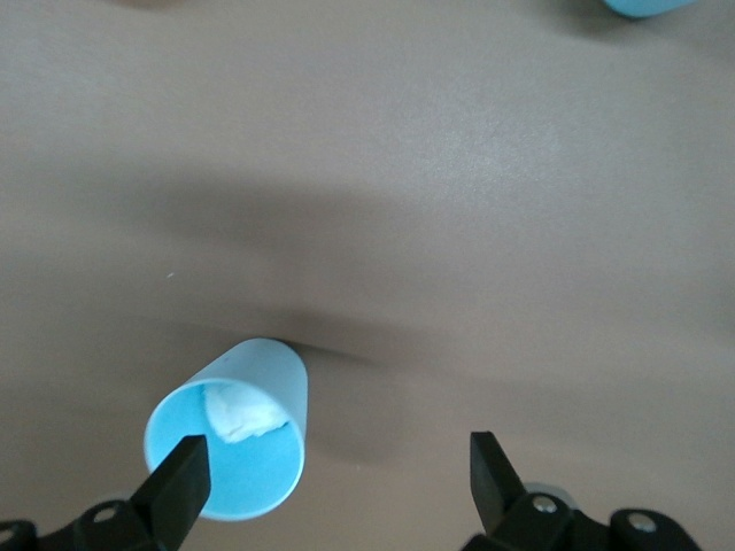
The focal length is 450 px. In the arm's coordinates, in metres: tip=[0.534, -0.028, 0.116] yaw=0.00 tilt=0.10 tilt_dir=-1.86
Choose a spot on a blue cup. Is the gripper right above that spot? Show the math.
Blue cup: at (246, 401)
Going straight down, the gripper lands at: (356, 331)
Gap right in the picture ≈ -0.066 m
Gap up in the picture ≈ -0.036 m
Picture right, in the arm's axes = (cos(yaw), sin(yaw)) = (cos(0.00), sin(0.00)) = (1.000, 0.000)
Picture up, in the arm's axes = (-sin(yaw), cos(yaw)) = (0.000, 1.000)
Move = gap right × picture right + gap up × picture up = -0.066 × (1.000, 0.000) + (-0.036) × (0.000, 1.000) = (-0.066, -0.036) m
Target = tip + move = (0.534, -0.028) + (-0.066, -0.036) = (0.468, -0.064) m
Length of the move = √((-0.066)² + (-0.036)²) = 0.075 m
Lined up (within 0.02 m)? 0.075 ≥ 0.02, so no
